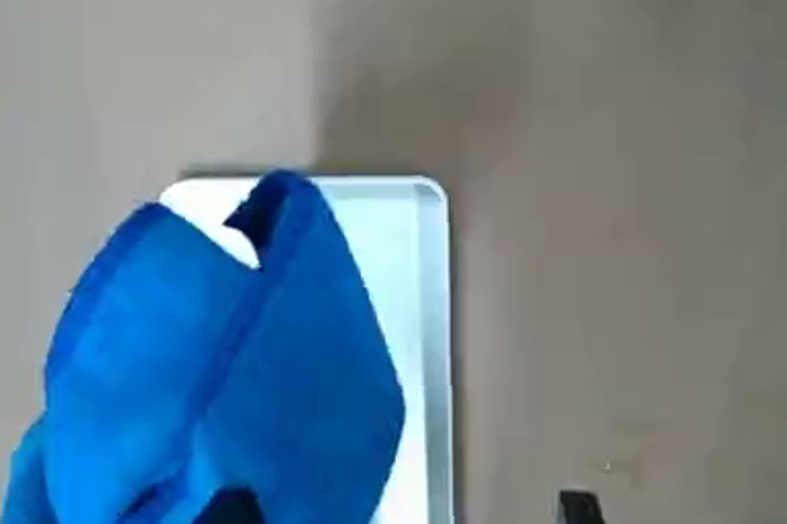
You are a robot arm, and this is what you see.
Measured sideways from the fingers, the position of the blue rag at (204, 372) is 4 centimetres left.
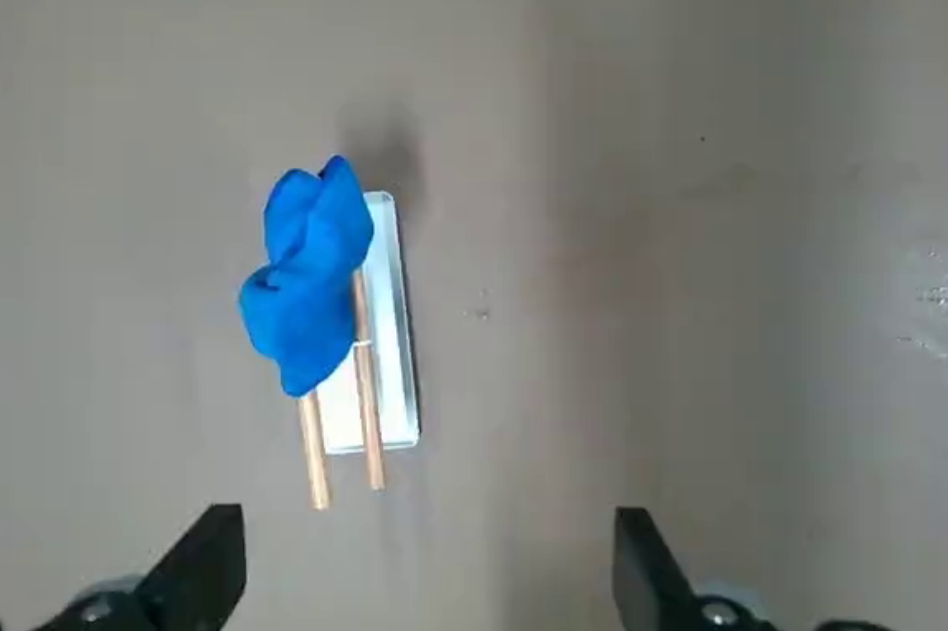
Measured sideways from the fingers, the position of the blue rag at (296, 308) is 11 centimetres left.
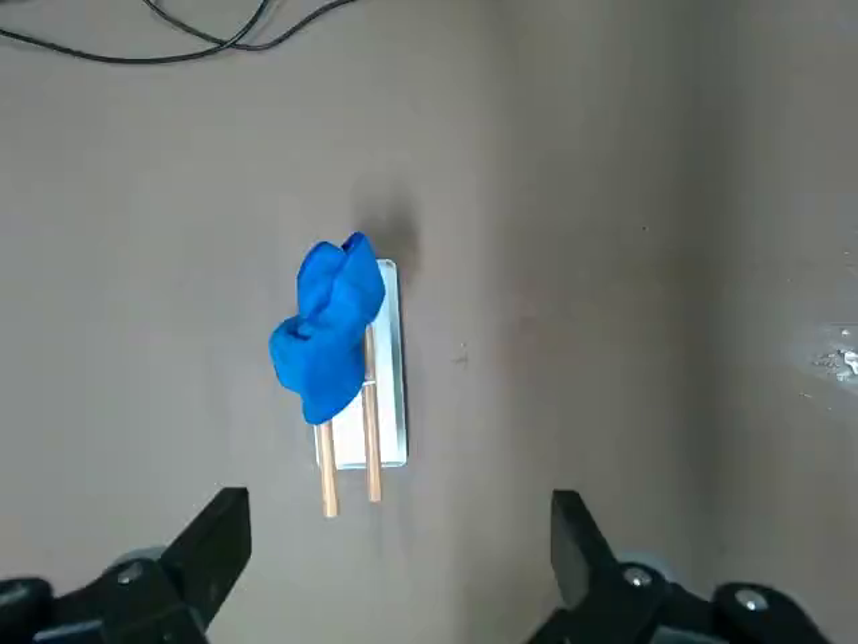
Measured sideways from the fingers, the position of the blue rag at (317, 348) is 9 centimetres left.
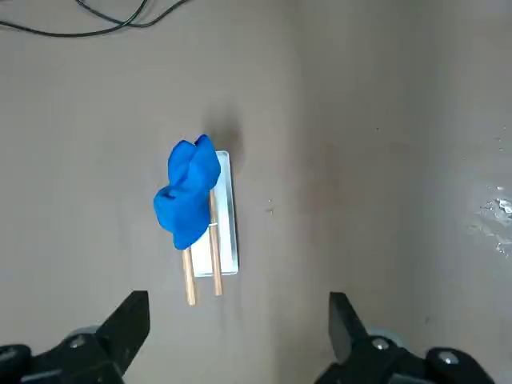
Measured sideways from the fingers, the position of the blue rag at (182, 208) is 10 centimetres left.
